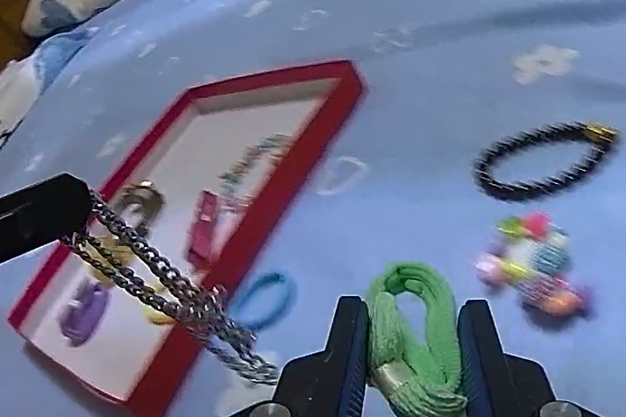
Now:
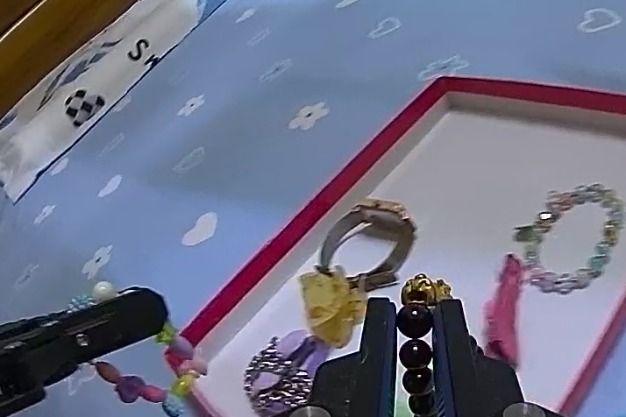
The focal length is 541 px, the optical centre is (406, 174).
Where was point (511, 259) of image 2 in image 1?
[208, 195]
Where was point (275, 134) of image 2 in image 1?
[88, 164]
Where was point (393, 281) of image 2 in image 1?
[147, 233]
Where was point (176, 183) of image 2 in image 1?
hidden
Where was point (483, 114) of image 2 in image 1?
[219, 110]
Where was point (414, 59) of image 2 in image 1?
[182, 83]
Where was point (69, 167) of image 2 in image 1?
out of view
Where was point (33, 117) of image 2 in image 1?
out of view
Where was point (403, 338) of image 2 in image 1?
moved
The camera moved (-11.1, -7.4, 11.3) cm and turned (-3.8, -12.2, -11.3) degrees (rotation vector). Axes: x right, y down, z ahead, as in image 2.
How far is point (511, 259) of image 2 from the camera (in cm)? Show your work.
Same point in image 1: (208, 195)
Lens distortion: too large to triangulate
Depth ~ 27.0 cm
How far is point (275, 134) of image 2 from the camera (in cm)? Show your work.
Same point in image 1: (88, 164)
Lens distortion: too large to triangulate
Depth ~ 51.2 cm
